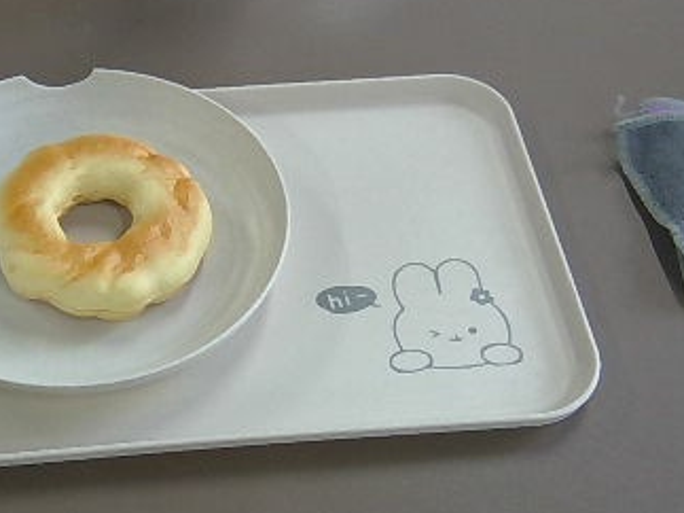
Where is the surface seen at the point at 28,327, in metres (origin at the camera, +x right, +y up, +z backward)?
(-0.142, -0.032, -0.434)

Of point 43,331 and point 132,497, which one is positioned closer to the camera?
point 132,497

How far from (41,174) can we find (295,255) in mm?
128

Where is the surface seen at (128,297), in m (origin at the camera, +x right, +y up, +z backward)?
(-0.094, -0.018, -0.427)

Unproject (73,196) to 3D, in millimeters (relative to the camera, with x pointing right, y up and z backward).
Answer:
(-128, 29, -464)

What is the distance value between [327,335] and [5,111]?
0.21 meters

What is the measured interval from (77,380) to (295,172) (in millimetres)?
168

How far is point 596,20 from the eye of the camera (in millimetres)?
618

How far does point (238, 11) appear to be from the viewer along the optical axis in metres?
0.61

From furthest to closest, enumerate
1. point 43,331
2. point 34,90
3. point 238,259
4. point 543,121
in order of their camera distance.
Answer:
point 543,121
point 34,90
point 238,259
point 43,331

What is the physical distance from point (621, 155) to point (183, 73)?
243 millimetres

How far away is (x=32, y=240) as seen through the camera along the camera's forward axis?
430 millimetres

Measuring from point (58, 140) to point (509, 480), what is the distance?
28.4 centimetres

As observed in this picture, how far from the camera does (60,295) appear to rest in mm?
423

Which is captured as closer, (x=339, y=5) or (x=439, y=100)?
(x=439, y=100)

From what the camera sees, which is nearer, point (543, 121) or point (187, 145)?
point (187, 145)

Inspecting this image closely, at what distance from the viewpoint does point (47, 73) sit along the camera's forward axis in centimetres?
56.3

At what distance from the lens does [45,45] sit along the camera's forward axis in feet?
1.90

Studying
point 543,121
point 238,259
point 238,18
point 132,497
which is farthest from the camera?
point 238,18

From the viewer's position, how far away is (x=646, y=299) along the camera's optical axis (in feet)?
1.58

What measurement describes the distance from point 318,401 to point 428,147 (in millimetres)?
172

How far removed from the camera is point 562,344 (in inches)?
18.08

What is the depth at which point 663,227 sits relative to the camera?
51.2cm
